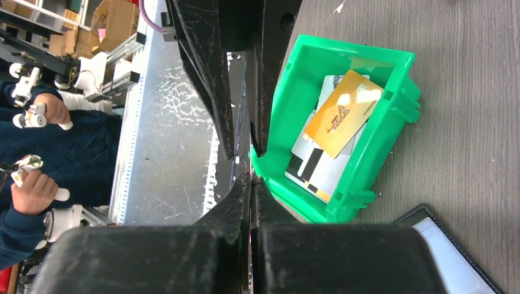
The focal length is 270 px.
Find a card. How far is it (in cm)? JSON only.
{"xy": [343, 113], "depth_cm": 28.2}
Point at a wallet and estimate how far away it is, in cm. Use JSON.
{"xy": [466, 280], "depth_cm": 20.9}
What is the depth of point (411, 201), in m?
0.250
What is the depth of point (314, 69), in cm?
29.2
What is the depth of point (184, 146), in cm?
53.4
